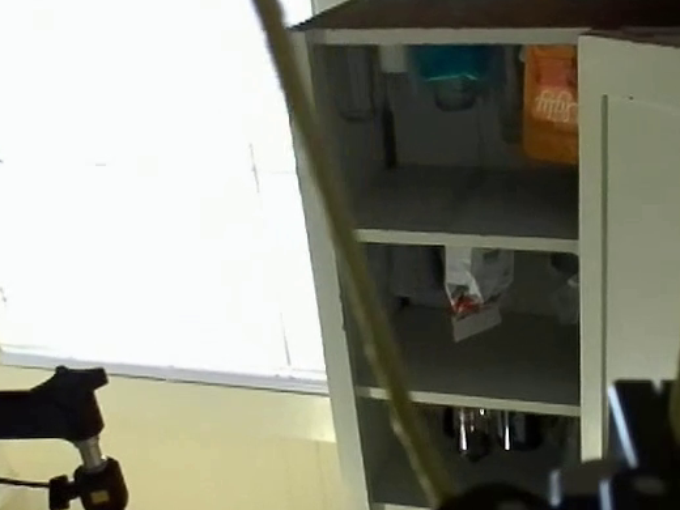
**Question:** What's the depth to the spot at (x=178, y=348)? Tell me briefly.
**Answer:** About 2.27 meters from the camera.

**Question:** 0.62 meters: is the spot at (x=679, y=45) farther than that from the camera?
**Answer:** Yes

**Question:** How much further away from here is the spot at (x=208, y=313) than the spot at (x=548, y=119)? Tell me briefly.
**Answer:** Around 0.76 meters, I think.

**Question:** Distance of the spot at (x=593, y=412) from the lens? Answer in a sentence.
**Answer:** The spot at (x=593, y=412) sits about 1.46 meters away.

